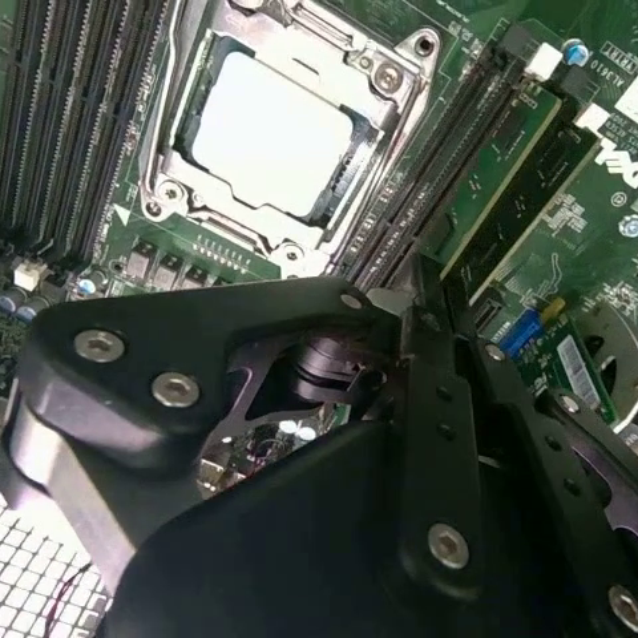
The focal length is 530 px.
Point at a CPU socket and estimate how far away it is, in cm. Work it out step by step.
Pixel: (294, 112)
Endpoints: (156, 106), (394, 161)
Span in the image = √((394 - 156)² + (161 - 106)²) = 244 px
True span ≈ 7.8 cm
Distance from the camera = focal length · true span / span in the image = 530 · 7.8 / 244 = 16.9 cm
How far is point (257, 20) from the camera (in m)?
0.150
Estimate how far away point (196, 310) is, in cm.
8.7
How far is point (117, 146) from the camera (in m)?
0.177
